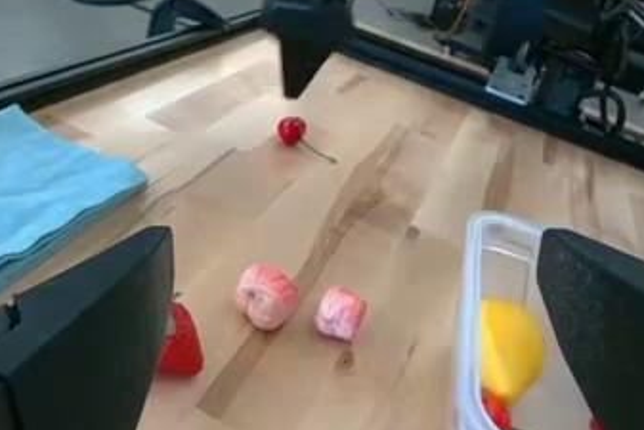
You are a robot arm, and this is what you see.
Does the strawberry at (180, 362) fall inside a 400 mm radius around the gripper's fingertips? Return a boolean.

true

In image coordinates, must the strawberry at (180, 362) move up or down to reach the pink fruit at (266, 293)?

up

Would a leftward move of the gripper carry it away from the pink fruit at (266, 293)? Return a boolean.

false

